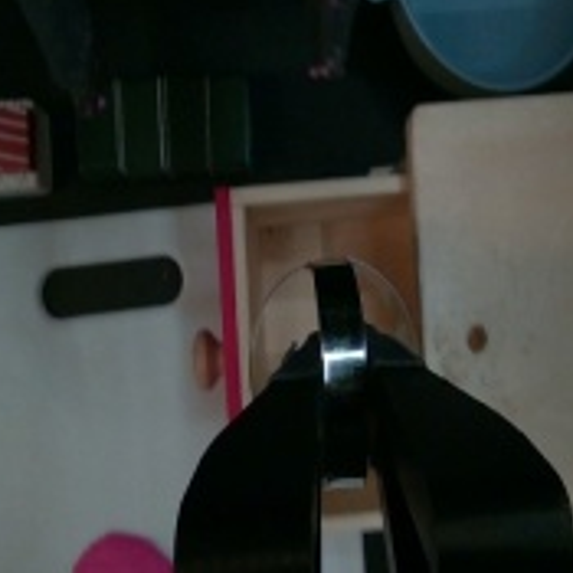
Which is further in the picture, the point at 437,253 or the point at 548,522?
the point at 437,253

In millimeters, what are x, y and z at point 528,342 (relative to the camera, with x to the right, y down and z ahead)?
(99, 17, 204)

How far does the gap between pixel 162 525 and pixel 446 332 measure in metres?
0.20

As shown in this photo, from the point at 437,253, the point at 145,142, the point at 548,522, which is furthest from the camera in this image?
the point at 145,142

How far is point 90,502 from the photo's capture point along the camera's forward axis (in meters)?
0.31

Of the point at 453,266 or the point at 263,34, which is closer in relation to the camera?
the point at 453,266

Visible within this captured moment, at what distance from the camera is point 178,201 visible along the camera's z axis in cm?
31.5

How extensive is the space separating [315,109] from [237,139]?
6.0cm

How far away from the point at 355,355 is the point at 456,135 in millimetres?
120

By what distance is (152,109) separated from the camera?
0.28 metres

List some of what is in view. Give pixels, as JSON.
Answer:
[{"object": "pulled-out drawer", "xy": [315, 250]}]

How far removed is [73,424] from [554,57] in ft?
1.08

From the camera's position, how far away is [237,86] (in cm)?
28.7

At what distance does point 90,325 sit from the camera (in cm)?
31.4

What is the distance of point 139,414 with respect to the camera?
31.4 cm

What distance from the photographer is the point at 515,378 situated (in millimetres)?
203

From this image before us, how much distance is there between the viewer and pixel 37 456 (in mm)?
312

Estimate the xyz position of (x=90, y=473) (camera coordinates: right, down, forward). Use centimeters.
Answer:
(-11.8, 8.5, 31.3)
